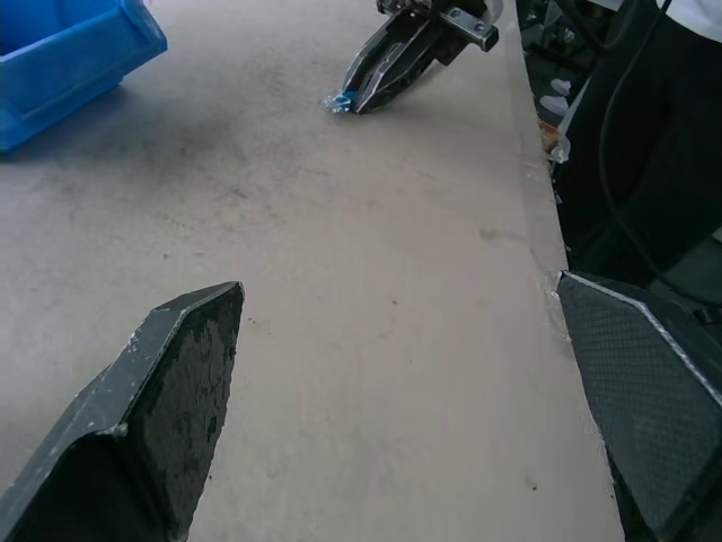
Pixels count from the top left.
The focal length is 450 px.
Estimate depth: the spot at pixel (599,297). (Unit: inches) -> 3.2 in or so.
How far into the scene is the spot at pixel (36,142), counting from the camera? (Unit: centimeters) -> Depth: 21.6 cm.
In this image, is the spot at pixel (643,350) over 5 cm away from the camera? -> yep
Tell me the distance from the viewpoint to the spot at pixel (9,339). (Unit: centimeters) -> Looks like 14.7 cm.
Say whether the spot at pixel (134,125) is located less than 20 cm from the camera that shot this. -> nope
